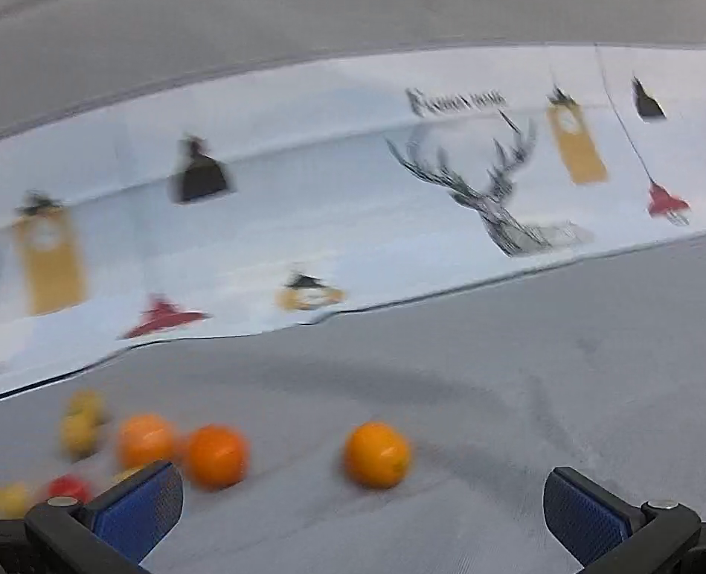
Q1. Range to the spot at x=79, y=222, in centimetres? A rough figure will do.
A1. 49cm

Q2. Please report the distance between the lens and the spot at x=313, y=504. I need it in centimetres. A rough figure will do.
A2. 28cm

Q3. Need depth of the spot at x=647, y=68 from the camera. I need it in centimetres. A rough figure will do.
A3. 68cm

Q4. Between the spot at x=557, y=144 and the spot at x=25, y=174, what's closest to the camera?
A4. the spot at x=25, y=174

Q5. Work out whether the spot at x=465, y=43 or the spot at x=114, y=372 is the more distant one.
A5. the spot at x=465, y=43

Q6. What distance is there between the spot at x=25, y=174 and the spot at x=557, y=144, in centimetres? A rough figure will do.
A6. 59cm

